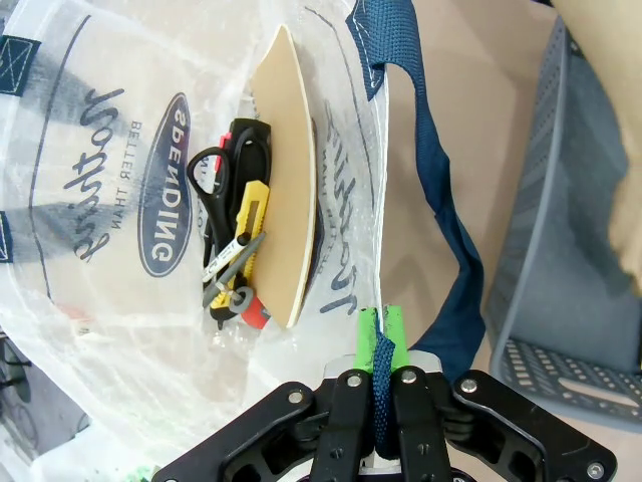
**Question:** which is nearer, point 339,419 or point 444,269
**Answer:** point 339,419

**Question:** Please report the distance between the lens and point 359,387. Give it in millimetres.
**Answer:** about 102 millimetres

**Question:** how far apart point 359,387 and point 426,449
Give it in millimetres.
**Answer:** about 32 millimetres

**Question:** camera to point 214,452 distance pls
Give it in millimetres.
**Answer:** about 78 millimetres

